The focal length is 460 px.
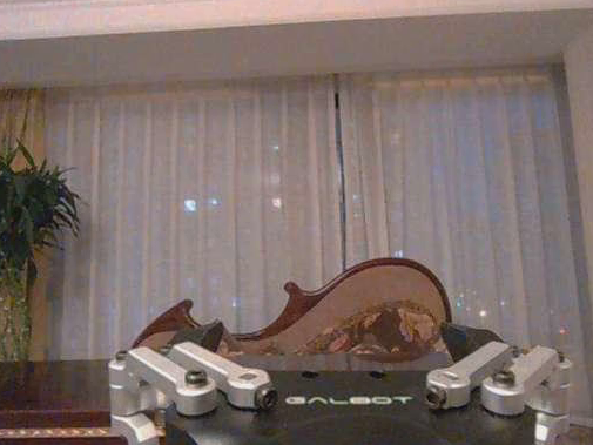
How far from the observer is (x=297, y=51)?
2.661 metres

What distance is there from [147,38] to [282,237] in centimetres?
144.1

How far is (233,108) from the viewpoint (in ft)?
10.626

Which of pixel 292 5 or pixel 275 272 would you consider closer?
pixel 292 5

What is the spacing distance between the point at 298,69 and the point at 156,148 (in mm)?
1136

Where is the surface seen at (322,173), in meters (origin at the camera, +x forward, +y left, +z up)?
(3.140, -0.178, 0.338)

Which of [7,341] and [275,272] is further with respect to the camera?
[275,272]

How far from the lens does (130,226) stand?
3.189m

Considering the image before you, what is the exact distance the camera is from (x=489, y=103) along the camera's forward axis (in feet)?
10.326

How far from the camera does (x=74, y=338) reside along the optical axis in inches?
122.58

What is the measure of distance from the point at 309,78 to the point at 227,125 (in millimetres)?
666

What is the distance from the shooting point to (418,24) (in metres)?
2.357

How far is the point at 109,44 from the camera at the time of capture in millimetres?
2509

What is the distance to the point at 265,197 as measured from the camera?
3140 mm

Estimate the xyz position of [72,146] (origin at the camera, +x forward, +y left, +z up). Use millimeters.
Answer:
(3293, 1590, 543)

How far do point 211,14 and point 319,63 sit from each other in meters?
0.764

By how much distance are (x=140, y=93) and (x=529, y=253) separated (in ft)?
9.504

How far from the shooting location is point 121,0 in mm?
2403

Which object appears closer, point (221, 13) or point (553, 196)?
point (221, 13)

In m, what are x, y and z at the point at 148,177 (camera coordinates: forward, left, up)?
(3.222, 1.026, 0.311)

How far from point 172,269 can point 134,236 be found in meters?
0.351
